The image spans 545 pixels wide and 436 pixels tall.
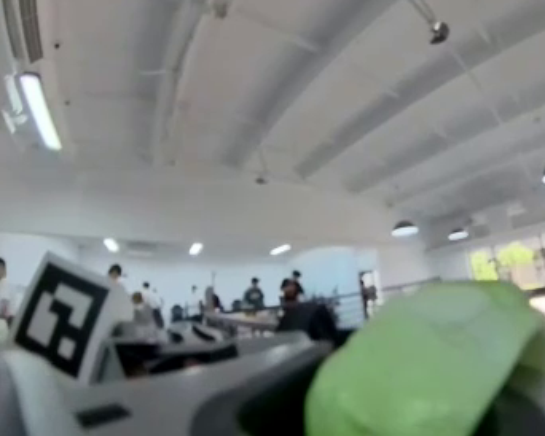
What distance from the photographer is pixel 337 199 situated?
5.517 m

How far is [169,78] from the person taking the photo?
2563 millimetres

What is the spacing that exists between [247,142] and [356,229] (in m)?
3.161

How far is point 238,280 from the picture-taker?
18.938 feet

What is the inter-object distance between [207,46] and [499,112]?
14.602 feet

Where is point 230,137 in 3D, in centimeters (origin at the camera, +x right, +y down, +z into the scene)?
(-72.5, -129.1, 404.1)

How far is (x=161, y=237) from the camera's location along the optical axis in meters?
4.326

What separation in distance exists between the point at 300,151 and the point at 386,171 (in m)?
2.017

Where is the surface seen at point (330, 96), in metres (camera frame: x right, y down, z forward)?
(0.727, -1.762, 3.210)

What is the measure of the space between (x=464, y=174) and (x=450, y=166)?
1.656 ft

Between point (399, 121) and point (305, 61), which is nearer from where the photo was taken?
point (305, 61)

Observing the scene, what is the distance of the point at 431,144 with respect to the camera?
3.917 metres

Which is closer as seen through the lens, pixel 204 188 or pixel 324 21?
pixel 324 21

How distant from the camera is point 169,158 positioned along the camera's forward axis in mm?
4216

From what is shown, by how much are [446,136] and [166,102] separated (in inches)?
178.77

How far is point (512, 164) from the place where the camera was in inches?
138.88

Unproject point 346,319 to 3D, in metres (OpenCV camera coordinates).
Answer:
(1.642, 2.451, 5.288)

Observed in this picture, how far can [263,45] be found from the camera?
245.0 centimetres

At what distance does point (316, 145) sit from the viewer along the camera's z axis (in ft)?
14.405

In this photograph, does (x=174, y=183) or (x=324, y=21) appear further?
(x=174, y=183)

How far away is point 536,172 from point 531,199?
2.515ft

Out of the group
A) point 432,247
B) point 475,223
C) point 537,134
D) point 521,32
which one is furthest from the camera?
point 432,247

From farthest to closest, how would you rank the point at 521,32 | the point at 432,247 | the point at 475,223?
the point at 432,247, the point at 475,223, the point at 521,32
